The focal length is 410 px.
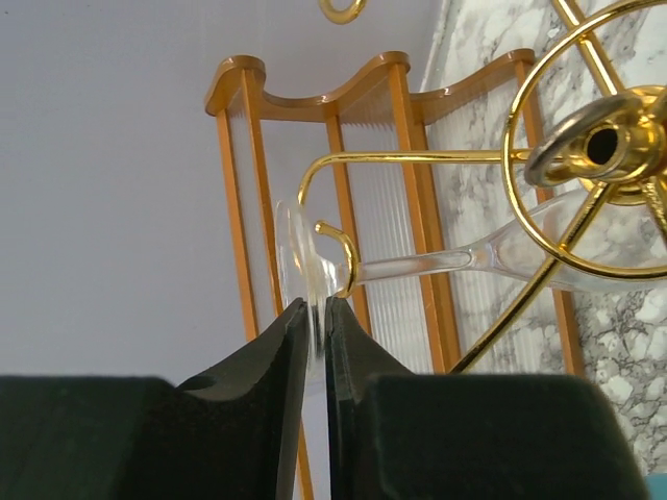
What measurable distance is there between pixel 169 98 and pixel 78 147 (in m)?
0.105

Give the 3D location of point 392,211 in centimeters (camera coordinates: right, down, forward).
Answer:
(7.8, -6.1, 57.8)

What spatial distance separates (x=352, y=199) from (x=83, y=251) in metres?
0.316

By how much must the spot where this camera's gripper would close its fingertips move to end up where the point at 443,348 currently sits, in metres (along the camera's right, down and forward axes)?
(0.104, 0.066, 0.222)

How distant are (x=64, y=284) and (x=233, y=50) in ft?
1.085

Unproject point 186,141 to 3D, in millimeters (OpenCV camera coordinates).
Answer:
(-173, -131, 466)

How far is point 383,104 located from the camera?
0.463m

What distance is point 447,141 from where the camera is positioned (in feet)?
1.792

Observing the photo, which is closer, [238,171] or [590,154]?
[590,154]

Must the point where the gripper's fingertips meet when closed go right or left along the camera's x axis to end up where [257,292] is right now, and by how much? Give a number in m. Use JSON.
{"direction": "left", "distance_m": 0.073}

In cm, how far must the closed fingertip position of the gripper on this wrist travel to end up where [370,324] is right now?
35.7

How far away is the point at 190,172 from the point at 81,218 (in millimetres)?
127

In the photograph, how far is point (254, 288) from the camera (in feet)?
1.366

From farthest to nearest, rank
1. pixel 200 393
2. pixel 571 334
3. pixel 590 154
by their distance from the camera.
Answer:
pixel 571 334 → pixel 590 154 → pixel 200 393

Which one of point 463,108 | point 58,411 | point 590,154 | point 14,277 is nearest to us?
point 58,411

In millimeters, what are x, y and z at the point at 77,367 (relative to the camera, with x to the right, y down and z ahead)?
(-332, 143, 517)

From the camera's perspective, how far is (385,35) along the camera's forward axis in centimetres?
52.4

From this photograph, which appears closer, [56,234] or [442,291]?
[56,234]

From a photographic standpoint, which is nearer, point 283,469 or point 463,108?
point 283,469

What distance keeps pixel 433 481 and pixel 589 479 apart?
0.035 ft

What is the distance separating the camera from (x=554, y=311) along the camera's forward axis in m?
0.441

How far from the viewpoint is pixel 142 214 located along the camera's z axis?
478 mm

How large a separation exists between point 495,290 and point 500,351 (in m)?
0.078

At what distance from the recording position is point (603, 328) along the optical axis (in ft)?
1.304

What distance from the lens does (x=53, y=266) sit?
1.490ft

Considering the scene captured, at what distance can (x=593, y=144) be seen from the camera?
0.081 meters

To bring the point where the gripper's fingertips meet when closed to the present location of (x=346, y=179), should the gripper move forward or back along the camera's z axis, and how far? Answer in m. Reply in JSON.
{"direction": "forward", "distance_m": 0.339}
